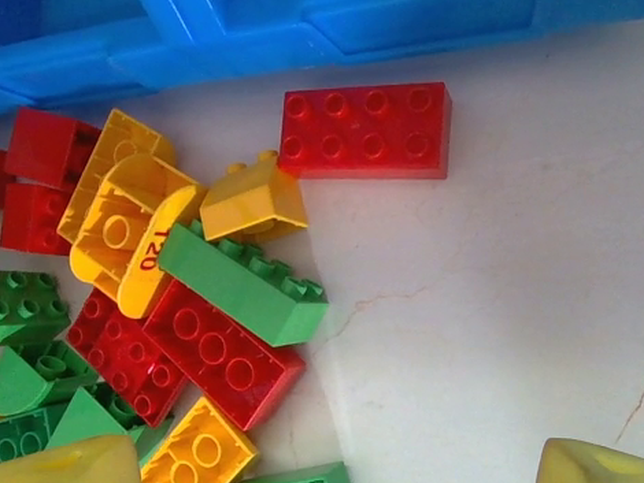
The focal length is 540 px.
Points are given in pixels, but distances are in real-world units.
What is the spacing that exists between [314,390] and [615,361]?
0.371 feet

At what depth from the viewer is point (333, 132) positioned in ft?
0.673

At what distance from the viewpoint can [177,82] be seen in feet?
0.740

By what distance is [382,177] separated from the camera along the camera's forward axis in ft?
0.692

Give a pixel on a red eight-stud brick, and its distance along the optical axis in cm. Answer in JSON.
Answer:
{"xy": [366, 130], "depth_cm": 20.1}

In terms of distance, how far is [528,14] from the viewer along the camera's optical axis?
168 mm

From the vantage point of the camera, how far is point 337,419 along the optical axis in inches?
8.45

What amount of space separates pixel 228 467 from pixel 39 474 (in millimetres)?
145

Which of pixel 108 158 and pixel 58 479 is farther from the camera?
pixel 108 158

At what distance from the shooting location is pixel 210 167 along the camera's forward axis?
0.250 m

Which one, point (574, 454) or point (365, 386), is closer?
point (574, 454)

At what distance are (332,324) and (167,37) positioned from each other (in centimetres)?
12.3

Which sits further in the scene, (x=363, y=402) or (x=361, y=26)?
(x=363, y=402)

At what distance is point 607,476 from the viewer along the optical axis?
0.240 feet

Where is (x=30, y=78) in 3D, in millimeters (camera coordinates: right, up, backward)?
(-123, 69, -231)

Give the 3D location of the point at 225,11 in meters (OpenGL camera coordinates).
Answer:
(-0.032, 0.076, -0.183)

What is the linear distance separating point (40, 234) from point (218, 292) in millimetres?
102

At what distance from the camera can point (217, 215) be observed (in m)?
0.208
